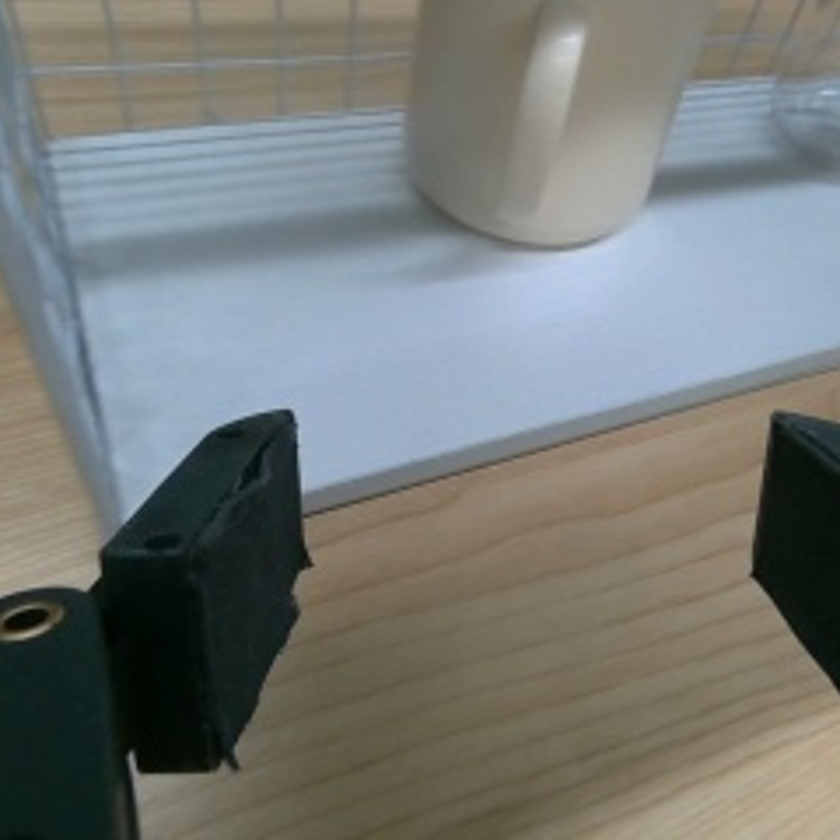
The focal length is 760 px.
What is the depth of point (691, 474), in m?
0.216
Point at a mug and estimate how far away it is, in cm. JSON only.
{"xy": [551, 78], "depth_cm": 16.9}
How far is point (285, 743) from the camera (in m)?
0.155
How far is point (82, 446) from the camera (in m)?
0.139
